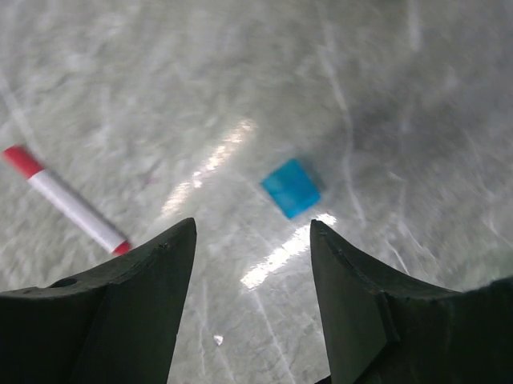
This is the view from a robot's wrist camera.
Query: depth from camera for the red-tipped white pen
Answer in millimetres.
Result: about 246 mm
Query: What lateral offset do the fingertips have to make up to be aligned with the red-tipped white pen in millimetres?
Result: left: 162 mm
